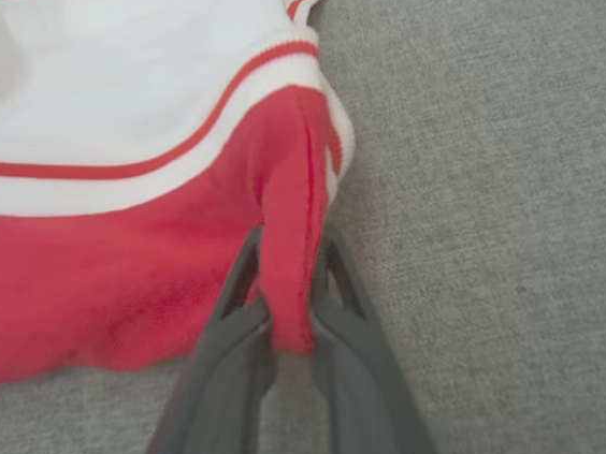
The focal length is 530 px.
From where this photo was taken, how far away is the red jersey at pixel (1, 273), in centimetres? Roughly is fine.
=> 14
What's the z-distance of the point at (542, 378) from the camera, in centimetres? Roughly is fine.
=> 10
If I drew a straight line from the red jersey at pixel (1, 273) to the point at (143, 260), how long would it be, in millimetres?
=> 42
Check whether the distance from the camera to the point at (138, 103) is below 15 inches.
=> Yes
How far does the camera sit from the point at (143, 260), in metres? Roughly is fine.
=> 0.13
